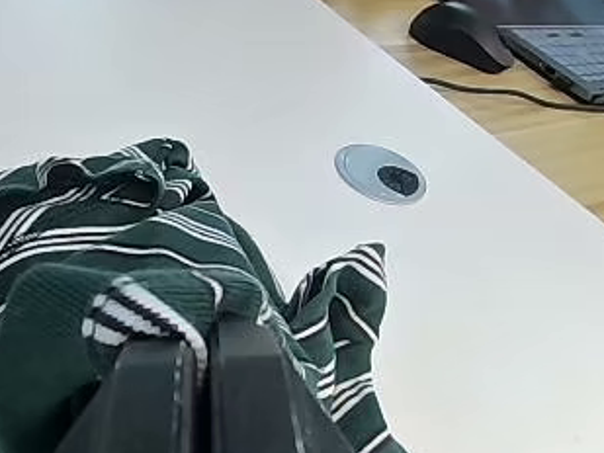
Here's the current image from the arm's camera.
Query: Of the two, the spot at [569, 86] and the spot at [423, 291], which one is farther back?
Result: spot at [569, 86]
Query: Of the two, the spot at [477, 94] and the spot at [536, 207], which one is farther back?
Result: spot at [477, 94]
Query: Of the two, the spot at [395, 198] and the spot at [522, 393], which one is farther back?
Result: spot at [395, 198]
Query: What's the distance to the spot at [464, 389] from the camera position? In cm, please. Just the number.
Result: 29.1
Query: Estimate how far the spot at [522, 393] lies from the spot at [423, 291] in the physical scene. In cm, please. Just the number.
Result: 7.0
